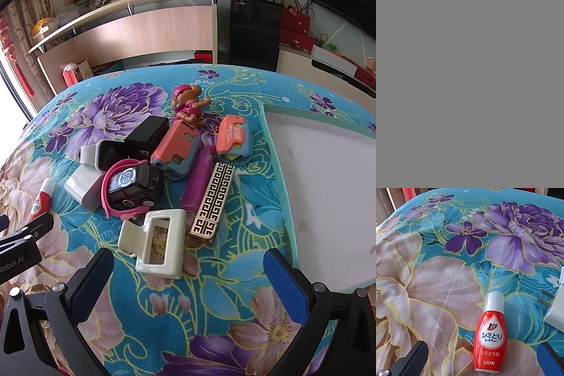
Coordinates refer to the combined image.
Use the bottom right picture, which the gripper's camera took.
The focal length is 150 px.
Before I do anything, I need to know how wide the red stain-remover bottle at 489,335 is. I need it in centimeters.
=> About 2.7 cm.
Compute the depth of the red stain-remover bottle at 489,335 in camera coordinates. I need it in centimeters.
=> About 11.9 cm.
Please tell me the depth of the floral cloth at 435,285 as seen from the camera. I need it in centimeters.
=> About 16.4 cm.
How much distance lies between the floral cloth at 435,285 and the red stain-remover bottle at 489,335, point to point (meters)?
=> About 0.088 m.
